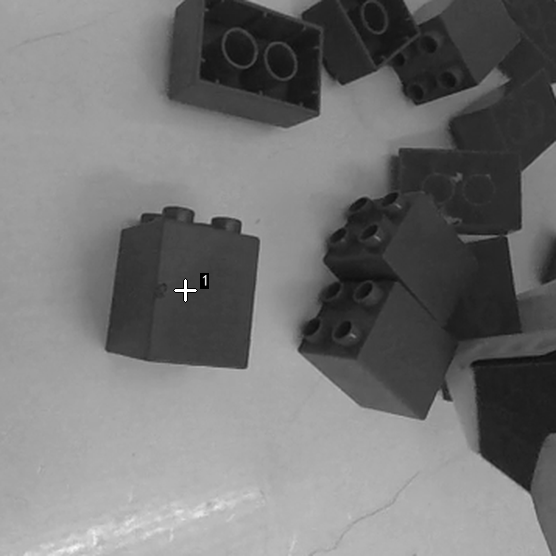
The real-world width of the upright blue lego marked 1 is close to 4.3 cm.
